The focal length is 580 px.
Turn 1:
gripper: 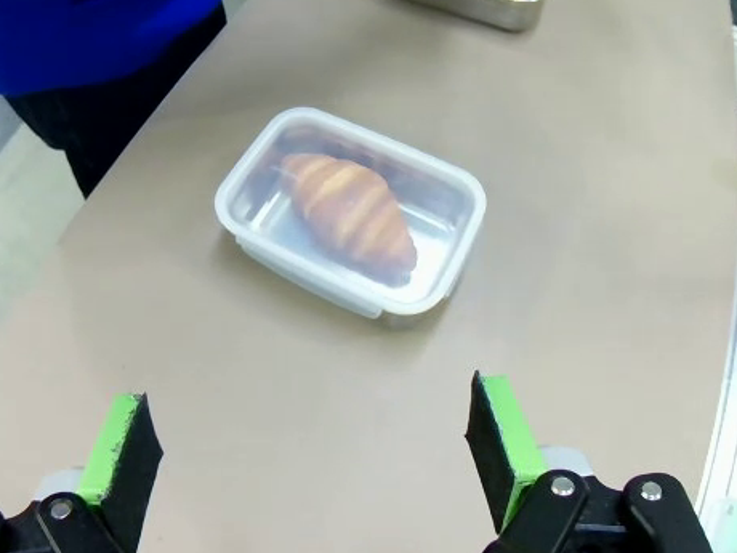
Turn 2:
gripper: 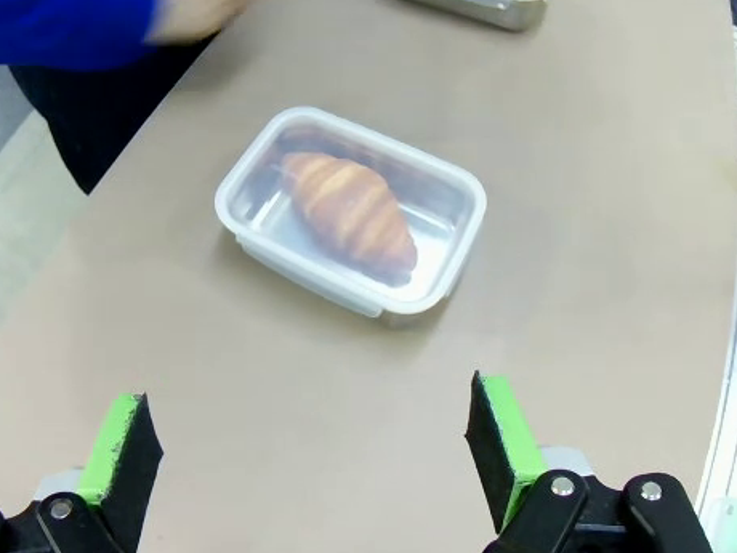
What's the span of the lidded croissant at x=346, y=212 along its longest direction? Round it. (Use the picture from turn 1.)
13 cm
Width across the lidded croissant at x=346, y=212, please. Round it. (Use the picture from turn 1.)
7 cm
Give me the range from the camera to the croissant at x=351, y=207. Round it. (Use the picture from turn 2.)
46 cm
